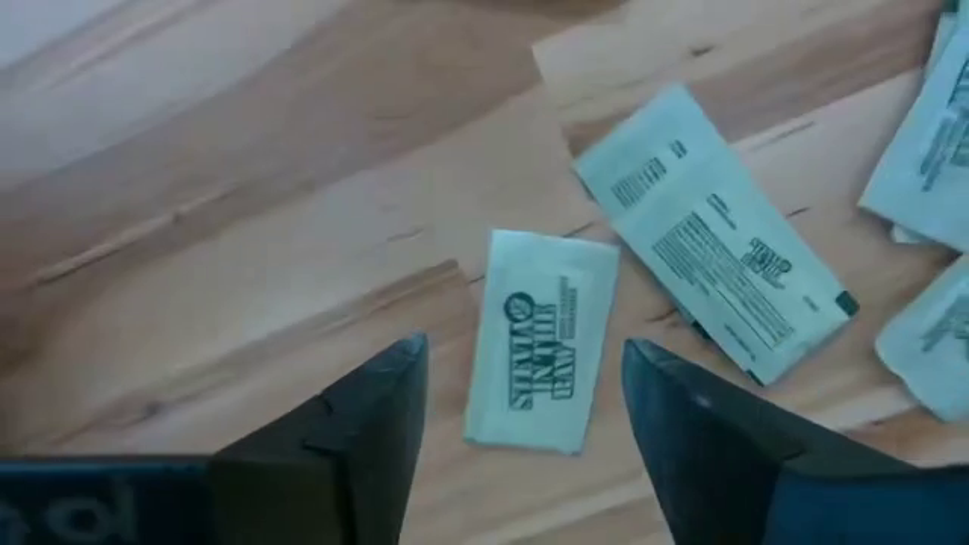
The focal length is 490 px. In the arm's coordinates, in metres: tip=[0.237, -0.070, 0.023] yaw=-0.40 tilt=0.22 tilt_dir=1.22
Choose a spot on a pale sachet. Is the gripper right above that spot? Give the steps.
Pale sachet: at (550, 280)
Where the gripper would land: (525, 332)
Error right in the picture ≈ 0.007 m
Error up in the picture ≈ 0.015 m
Picture right, in the arm's axes = (cos(yaw), sin(yaw)) = (cos(-0.40), sin(-0.40)) = (0.921, -0.389)
Picture up, in the arm's axes = (-sin(yaw), cos(yaw)) = (0.389, 0.921)
Move = error right × picture right + error up × picture up = 0.007 × (0.921, -0.389) + 0.015 × (0.389, 0.921) = (0.012, 0.011) m
Goal = tip + move = (0.237, -0.070) + (0.012, 0.011) = (0.249, -0.059) m
Length of the move = √(0.012² + 0.011²) = 0.016 m
Lined up (within 0.02 m)? 0.016 < 0.02, so yes
